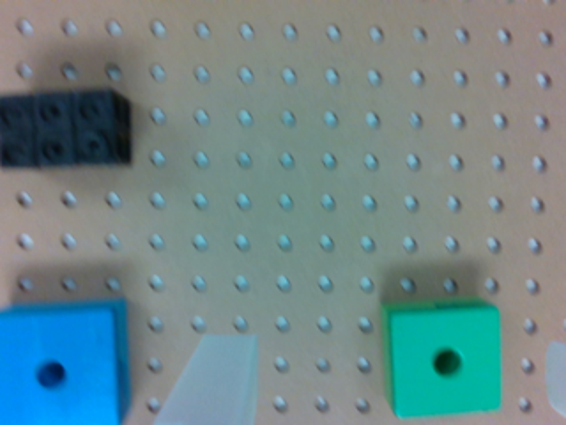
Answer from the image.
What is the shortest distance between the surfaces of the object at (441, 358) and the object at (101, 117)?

17 centimetres

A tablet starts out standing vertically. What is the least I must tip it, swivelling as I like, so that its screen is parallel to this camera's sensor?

86°

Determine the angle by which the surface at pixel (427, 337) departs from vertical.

89°

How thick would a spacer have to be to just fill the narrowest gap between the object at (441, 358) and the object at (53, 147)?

19 centimetres

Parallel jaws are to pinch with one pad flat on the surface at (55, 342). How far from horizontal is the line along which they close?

85°

